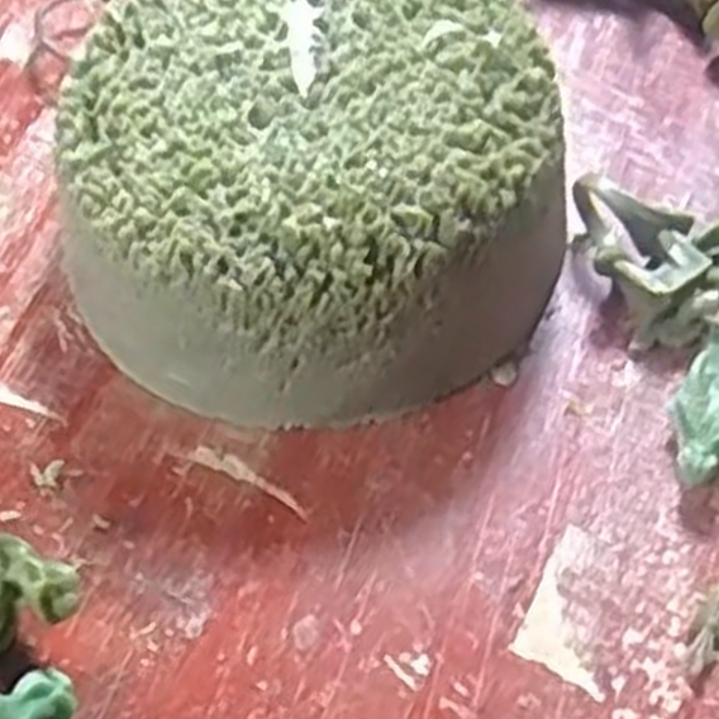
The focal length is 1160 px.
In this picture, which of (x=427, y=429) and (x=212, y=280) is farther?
(x=427, y=429)

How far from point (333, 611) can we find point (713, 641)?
7.1 cm

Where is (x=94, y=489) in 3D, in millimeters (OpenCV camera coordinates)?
(-54, 27, 234)

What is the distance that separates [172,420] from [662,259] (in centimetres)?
11.0

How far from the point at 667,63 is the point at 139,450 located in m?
0.166

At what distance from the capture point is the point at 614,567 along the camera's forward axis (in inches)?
8.81

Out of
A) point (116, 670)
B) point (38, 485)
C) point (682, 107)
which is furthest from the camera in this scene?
point (682, 107)

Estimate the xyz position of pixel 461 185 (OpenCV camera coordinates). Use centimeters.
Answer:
(1.9, -3.2, 21.9)

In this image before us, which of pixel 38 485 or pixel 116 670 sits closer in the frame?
pixel 116 670

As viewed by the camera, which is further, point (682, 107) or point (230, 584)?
point (682, 107)

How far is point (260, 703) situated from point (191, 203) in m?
0.094

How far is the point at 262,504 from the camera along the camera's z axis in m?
0.232

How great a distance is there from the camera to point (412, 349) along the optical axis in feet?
0.755

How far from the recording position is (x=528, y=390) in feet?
0.808

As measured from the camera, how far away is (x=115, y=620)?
0.717 feet

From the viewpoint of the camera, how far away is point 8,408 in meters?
0.245

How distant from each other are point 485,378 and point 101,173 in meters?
0.090

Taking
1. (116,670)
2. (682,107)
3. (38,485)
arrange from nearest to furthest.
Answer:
(116,670), (38,485), (682,107)

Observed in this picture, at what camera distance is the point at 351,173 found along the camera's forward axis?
0.218 metres

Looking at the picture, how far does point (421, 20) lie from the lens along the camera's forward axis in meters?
0.242

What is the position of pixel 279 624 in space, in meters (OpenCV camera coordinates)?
(-0.015, 0.051, 0.218)

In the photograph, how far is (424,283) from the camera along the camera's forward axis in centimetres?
21.9

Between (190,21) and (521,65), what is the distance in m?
0.069
